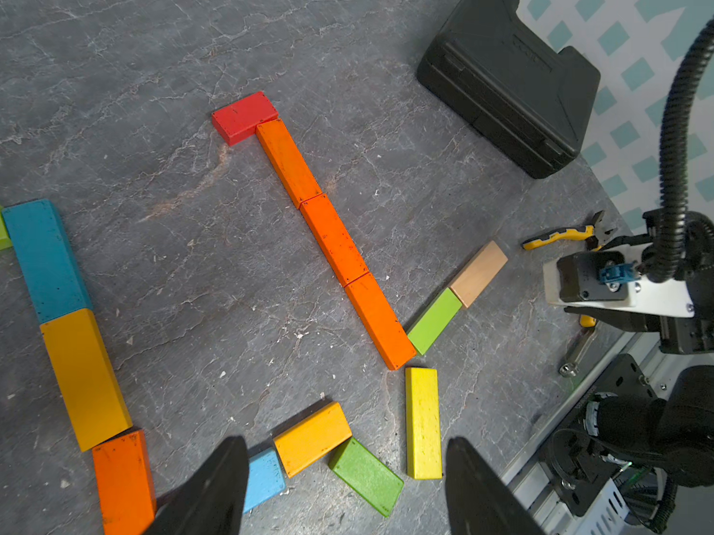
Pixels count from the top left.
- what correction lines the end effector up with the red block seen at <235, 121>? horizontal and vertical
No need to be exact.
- Left 0.11 m, up 0.07 m
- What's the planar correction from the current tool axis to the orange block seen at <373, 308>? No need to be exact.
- Right 0.03 m, down 0.08 m
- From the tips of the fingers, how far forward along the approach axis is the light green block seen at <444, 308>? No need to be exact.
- 0.23 m
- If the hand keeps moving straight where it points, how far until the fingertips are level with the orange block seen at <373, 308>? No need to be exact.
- 0.20 m
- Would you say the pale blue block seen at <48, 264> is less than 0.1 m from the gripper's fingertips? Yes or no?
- No
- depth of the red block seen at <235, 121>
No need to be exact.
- 0.32 m
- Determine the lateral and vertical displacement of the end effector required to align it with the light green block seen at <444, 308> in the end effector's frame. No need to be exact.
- Right 0.11 m, down 0.10 m
